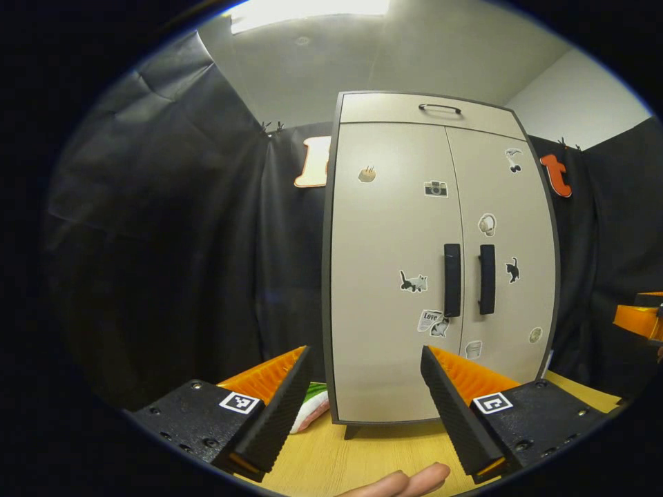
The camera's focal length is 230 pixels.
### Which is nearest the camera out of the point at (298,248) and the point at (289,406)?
The point at (289,406).

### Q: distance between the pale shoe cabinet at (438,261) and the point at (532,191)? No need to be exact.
32 cm.

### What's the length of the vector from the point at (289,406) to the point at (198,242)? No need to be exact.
62 cm.

